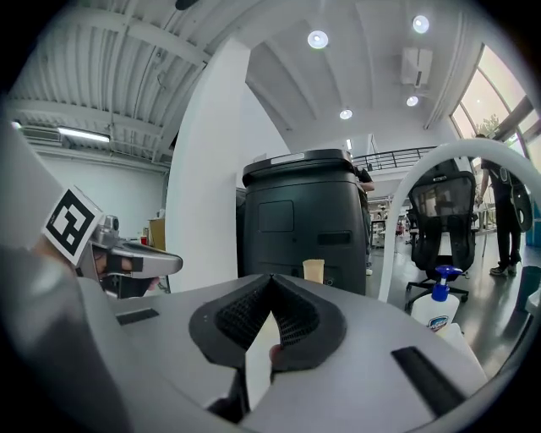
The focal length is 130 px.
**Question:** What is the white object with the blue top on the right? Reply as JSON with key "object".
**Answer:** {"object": "pump bottle"}

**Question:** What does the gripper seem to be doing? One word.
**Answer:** Grasping

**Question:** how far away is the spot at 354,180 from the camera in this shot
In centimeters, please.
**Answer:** 46.6 cm

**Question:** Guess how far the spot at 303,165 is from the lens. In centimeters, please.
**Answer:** 46.3 cm

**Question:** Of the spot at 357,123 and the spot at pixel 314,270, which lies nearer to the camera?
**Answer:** the spot at pixel 314,270

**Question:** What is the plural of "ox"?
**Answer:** Oxen

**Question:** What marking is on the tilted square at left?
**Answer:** It has a black-and-white fiducial marker pattern, like a blocky square code.

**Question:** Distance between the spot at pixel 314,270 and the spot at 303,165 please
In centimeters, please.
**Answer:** 37.1 cm

